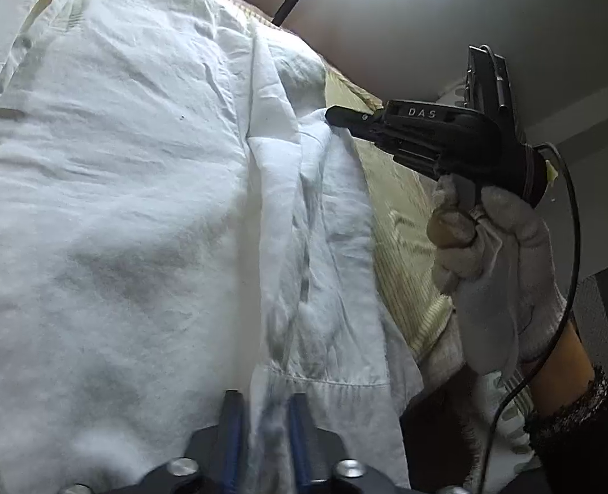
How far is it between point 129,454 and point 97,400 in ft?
0.061

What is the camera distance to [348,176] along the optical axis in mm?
261

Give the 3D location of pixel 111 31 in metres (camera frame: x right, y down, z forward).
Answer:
(-0.113, -0.145, 0.164)

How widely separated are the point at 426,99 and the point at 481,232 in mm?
813

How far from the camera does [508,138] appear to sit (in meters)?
0.204

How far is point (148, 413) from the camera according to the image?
0.297 ft

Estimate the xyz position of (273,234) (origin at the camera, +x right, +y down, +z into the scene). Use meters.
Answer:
(-0.014, -0.006, 0.161)

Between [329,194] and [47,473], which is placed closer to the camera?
[47,473]

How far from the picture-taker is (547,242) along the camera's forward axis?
7.81 inches

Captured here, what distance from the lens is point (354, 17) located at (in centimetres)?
60.3

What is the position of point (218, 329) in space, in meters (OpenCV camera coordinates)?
(-0.034, 0.032, 0.131)

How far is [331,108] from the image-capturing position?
278 millimetres

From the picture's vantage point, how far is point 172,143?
15.8 centimetres

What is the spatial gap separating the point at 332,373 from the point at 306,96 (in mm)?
246

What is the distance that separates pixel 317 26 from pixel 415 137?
53.4 centimetres

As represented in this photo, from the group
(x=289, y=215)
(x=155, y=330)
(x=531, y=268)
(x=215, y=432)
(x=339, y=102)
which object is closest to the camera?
(x=215, y=432)

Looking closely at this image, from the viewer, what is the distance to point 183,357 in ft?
0.367

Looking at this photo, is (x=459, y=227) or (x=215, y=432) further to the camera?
(x=459, y=227)

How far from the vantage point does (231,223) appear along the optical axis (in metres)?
0.163

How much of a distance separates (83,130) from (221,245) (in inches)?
3.25

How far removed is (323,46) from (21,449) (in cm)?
79.4

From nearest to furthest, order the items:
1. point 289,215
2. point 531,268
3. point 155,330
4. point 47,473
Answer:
point 47,473, point 155,330, point 289,215, point 531,268

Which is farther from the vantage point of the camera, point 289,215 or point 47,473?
point 289,215
